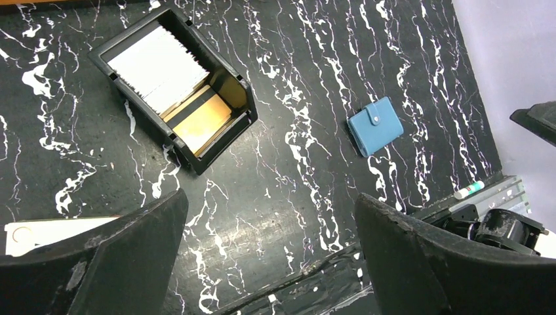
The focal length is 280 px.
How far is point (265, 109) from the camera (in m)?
0.455
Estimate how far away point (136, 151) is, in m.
0.376
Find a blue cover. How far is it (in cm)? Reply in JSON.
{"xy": [375, 125], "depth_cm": 51.5}
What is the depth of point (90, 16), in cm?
37.2
